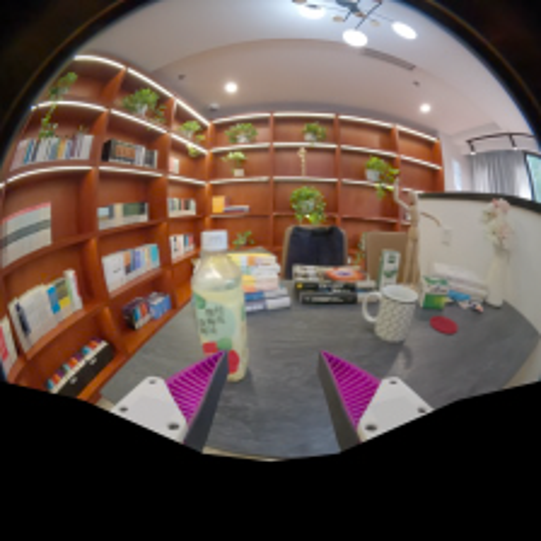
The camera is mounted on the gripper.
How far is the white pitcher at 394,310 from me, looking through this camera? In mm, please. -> The white pitcher at 394,310 sits about 335 millimetres away.
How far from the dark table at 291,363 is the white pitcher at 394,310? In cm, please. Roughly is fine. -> 21 centimetres
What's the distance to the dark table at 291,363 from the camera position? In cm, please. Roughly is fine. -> 32 centimetres.
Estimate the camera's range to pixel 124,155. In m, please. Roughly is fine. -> About 1.17 metres.
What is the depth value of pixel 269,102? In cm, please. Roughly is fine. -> It's about 202 centimetres away.
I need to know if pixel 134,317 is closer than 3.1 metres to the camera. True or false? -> true
